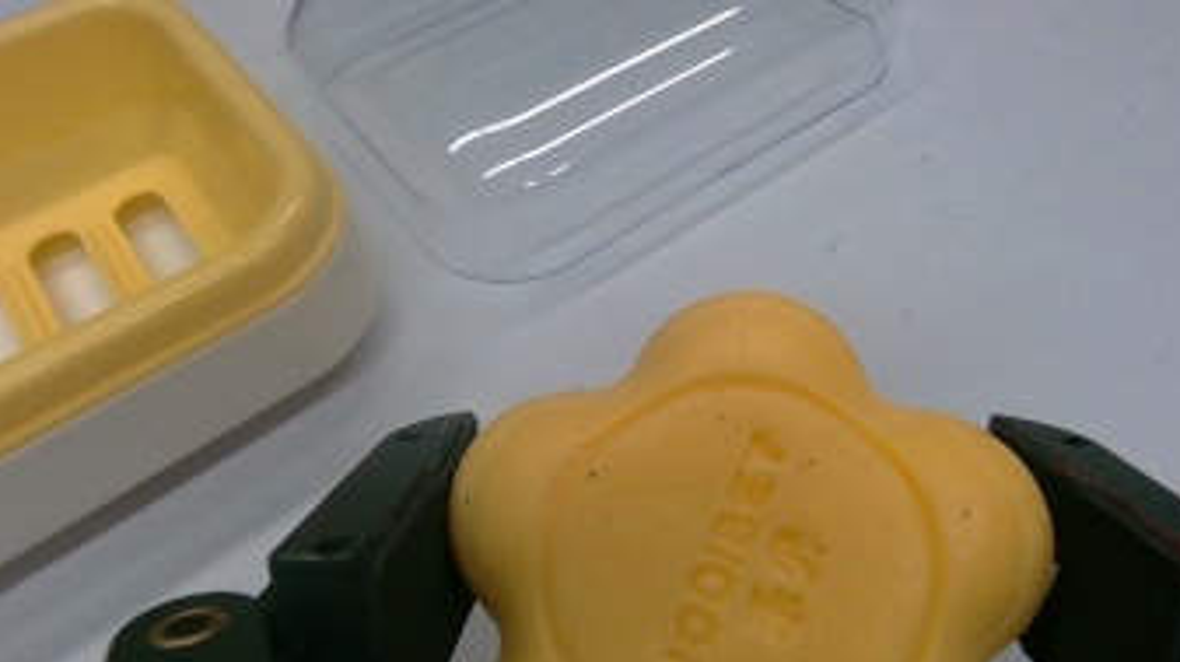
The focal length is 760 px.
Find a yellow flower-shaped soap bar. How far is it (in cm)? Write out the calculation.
Pixel: (754, 541)
Edge pixels: (463, 567), (1048, 567)
Size in pixels = 1048 − 463 = 585 px
Actual size ≈ 5.6 cm
Depth = focal length × actual size ÷ size in pixels = 760 × 5.6 ÷ 585 = 7.3 cm
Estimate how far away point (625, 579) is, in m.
0.067
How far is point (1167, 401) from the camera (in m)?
0.138
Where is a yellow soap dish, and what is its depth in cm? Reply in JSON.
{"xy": [131, 306], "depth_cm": 10.7}
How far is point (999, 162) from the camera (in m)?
0.170
